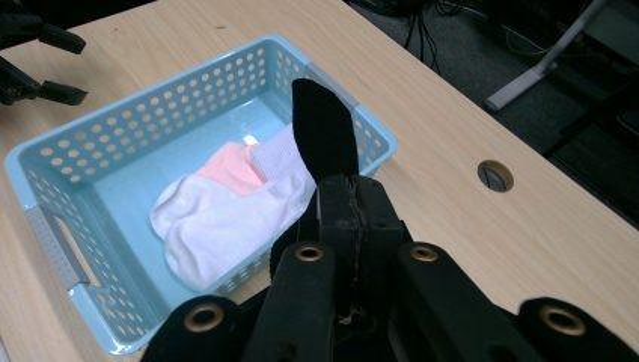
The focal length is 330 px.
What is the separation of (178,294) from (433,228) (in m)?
0.281

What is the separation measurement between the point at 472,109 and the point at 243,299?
407 mm

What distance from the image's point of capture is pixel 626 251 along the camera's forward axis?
1.291 ft

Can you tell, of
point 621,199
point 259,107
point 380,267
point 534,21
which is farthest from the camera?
point 534,21

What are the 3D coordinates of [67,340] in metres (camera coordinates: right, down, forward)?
(-0.222, 0.141, 0.287)

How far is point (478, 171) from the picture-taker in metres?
0.432

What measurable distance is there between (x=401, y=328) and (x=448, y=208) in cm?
34.9

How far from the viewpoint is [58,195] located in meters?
0.306

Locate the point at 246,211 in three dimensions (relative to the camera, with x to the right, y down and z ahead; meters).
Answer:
(-0.075, 0.033, 0.341)

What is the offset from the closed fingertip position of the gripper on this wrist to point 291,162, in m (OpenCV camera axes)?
(-0.039, -0.027, 0.252)

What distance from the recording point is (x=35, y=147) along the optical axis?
0.940 feet

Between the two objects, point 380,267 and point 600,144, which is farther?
point 600,144

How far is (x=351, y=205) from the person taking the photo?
91 millimetres

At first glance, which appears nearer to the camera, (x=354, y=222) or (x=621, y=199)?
(x=354, y=222)

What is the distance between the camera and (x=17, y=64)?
432 millimetres

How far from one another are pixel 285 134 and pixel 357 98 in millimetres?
146

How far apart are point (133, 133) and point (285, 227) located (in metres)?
0.191

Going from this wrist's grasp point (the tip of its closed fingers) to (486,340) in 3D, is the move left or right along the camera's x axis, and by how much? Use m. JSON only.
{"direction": "right", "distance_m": 0.016}

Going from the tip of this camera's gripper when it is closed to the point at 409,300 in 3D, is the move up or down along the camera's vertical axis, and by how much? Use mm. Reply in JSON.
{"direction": "down", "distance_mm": 18}

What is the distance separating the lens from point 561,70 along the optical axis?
61.08 inches

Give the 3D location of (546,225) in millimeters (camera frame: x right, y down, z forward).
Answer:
(278, 55, 398)

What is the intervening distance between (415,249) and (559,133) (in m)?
1.618

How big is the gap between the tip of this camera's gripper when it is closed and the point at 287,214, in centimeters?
23.6

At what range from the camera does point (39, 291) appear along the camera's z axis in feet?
0.995

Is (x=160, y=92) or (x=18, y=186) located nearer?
(x=18, y=186)

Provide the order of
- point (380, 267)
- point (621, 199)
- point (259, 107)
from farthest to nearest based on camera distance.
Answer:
1. point (621, 199)
2. point (259, 107)
3. point (380, 267)

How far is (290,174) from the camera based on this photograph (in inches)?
14.08
